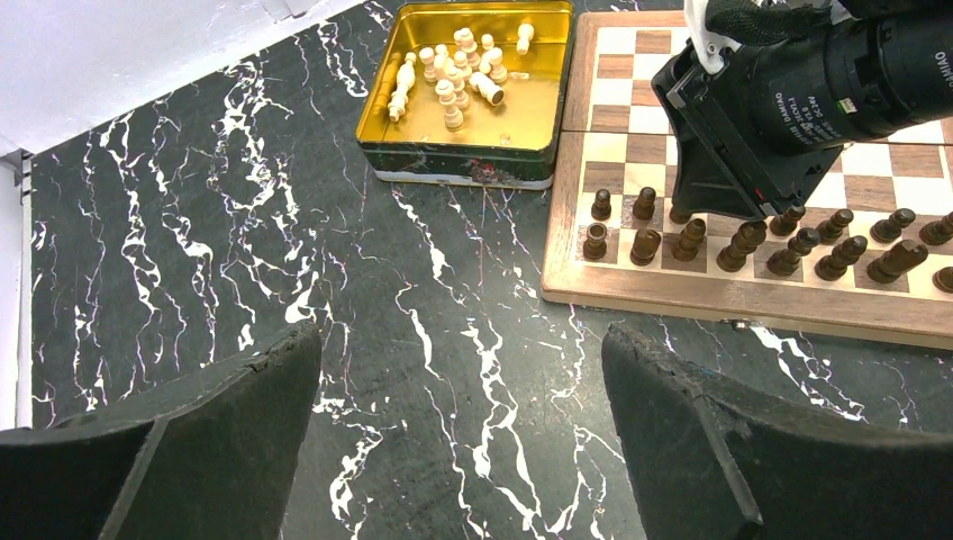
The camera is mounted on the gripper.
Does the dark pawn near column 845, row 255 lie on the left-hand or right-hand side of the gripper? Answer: From what I can see, right.
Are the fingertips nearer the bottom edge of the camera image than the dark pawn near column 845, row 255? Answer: Yes.
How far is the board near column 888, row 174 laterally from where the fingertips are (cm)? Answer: It's 30.3cm to the right.
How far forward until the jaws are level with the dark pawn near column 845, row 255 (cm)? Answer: The dark pawn near column 845, row 255: 11.9cm.
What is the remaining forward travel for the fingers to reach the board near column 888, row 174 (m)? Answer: About 0.193m along the axis.
